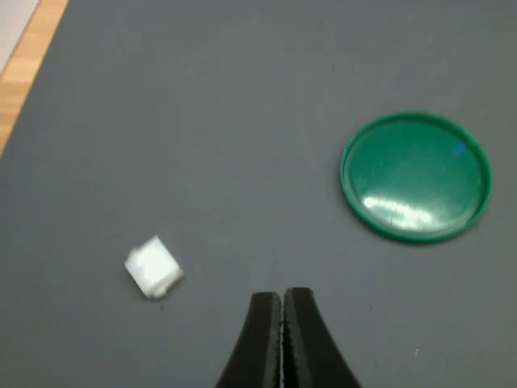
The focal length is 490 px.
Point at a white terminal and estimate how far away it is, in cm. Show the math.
Pixel: (153, 267)
Endpoints: (135, 281), (173, 256)
Span in pixels = sqrt((173 - 135)^2 + (281 - 256)^2) = 45 px
True span: about 2.4 cm
Distance = focal length * true span / span in pixels = 490 * 2.4 / 45 = 26.1 cm
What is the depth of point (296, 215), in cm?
29.4
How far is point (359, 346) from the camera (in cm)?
25.4
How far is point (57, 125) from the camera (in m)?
0.35
